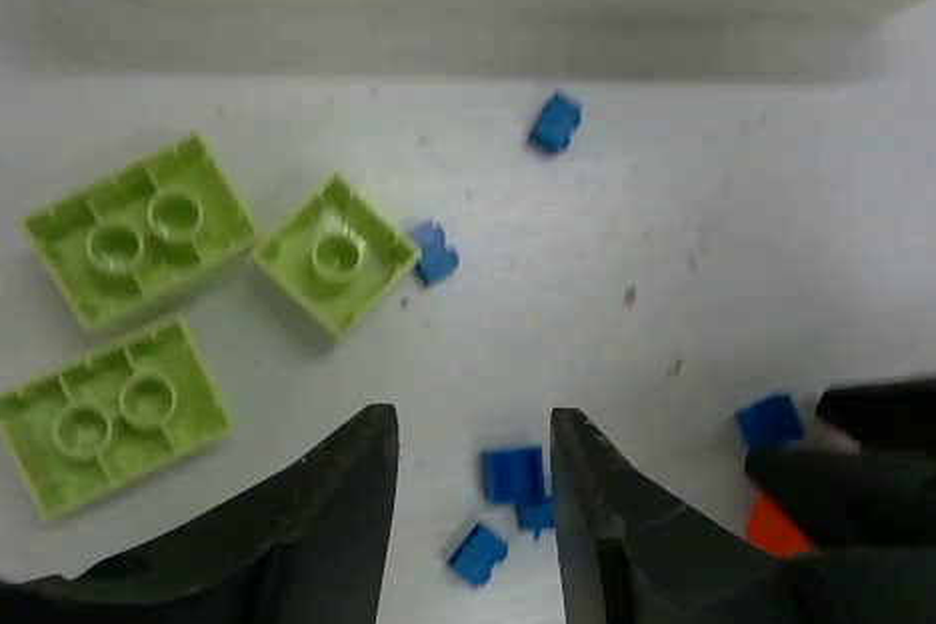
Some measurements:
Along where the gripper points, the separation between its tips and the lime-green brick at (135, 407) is 2.5 centimeters.
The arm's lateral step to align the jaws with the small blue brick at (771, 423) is 8.7 centimeters right.
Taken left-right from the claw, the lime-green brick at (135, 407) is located 8.6 centimeters left.
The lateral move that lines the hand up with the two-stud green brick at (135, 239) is 8.8 centimeters left.
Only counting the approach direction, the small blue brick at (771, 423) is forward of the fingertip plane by 5.4 centimeters.
